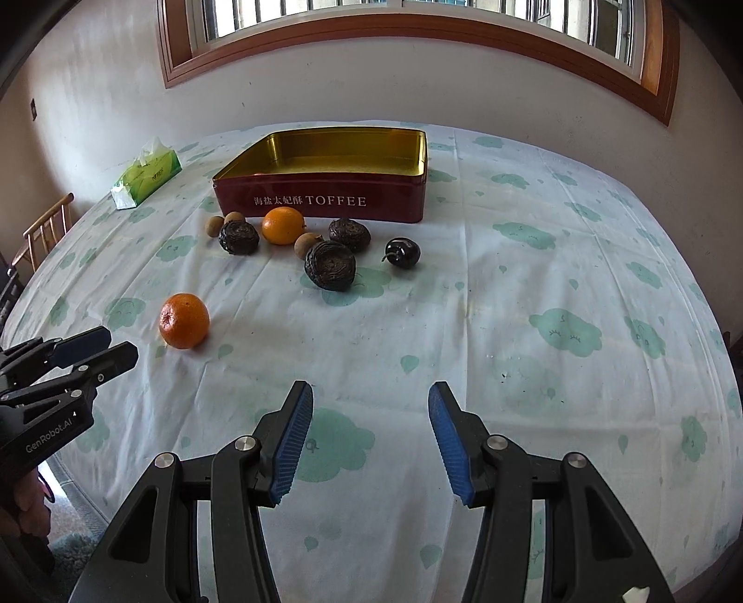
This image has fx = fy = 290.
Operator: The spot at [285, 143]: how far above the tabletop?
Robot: It's 1.1 in up.
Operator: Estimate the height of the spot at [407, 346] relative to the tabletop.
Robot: Its height is 0.0 in.
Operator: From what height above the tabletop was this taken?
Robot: The camera is at 6.3 in.
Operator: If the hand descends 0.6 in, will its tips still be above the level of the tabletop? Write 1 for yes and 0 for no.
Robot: 1
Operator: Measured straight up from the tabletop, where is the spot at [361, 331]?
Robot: It's 0.0 in up.
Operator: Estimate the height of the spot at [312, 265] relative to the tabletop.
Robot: It's 0.9 in up.
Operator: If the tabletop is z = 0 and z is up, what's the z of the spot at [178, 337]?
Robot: Its height is 0.8 in.
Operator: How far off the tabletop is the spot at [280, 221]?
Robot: Its height is 1.0 in.
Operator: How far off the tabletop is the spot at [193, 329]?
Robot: It's 0.8 in up.
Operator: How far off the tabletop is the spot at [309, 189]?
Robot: It's 1.3 in up.
